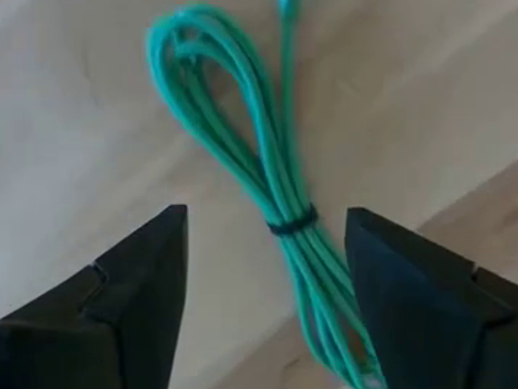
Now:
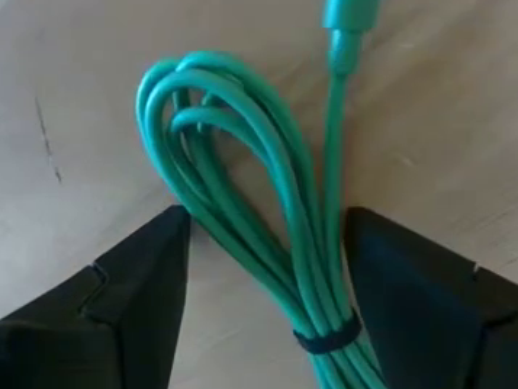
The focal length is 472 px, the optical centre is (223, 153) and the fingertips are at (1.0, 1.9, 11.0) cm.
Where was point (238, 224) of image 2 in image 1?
[225, 139]
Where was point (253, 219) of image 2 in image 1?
[236, 136]
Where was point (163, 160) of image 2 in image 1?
[167, 88]
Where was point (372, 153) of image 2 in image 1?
[320, 80]
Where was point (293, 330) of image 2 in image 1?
[266, 221]
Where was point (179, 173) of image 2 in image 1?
[181, 93]
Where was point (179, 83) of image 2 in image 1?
[178, 25]
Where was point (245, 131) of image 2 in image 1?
[228, 61]
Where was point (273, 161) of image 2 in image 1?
[248, 88]
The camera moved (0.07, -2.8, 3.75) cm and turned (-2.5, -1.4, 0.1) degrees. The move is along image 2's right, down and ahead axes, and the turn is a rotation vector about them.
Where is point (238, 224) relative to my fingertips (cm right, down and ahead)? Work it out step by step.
Match in image 1: (225, 139)
Lens distortion: small
Corrected for the turn = (225, 139) rotated by (2.5, 1.4, -0.1) degrees = (237, 118)
Disparity in y = 118 - 224 = -106 px
Pixels from centre = 118 - 153 = -35 px
Depth = (focal length × move down - pixels from centre × move ahead) / disparity = (472 × (-2.8) - (-35) × 3.75) / (-106) = (-1321.6 - (-131.25)) / (-106) = -1190.35 / (-106) = 11.2 cm
Right of the camera = (x - centre x) × depth / focal length = (238 - 223) × 11.2 / 472 = 0.4 cm
Down from the camera = (y - centre y) × depth / focal length = (224 - 153) × 11.2 / 472 = 1.7 cm
Offset = (right, down, depth) - fingertips = (0.4, 1.7, 11.2) - (1.0, 1.9, 11.0) = (-0.6, -0.2, 0.2) cm
Between the fingers? yes
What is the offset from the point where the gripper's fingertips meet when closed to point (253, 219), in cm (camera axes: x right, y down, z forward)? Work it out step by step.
Match in image 1: (236, 136)
Lens distortion: small
Corrected for the turn = (236, 136) rotated by (2.5, 1.4, -0.1) degrees = (248, 115)
Disparity in y = 115 - 219 = -104 px
Pixels from centre = 115 - 153 = -38 px
Depth = (focal length × move down - pixels from centre × move ahead) / disparity = (472 × (-2.8) - (-38) × 3.75) / (-104) = (-1321.6 - (-142.5)) / (-104) = -1179.1 / (-104) = 11.3 cm
Right of the camera = (x - centre x) × depth / focal length = (253 - 223) × 11.3 / 472 = 0.7 cm
Down from the camera = (y - centre y) × depth / focal length = (219 - 153) × 11.3 / 472 = 1.6 cm
Offset = (right, down, depth) - fingertips = (0.7, 1.6, 11.3) - (1.0, 1.9, 11.0) = (-0.3, -0.3, 0.3) cm
Between the fingers? yes
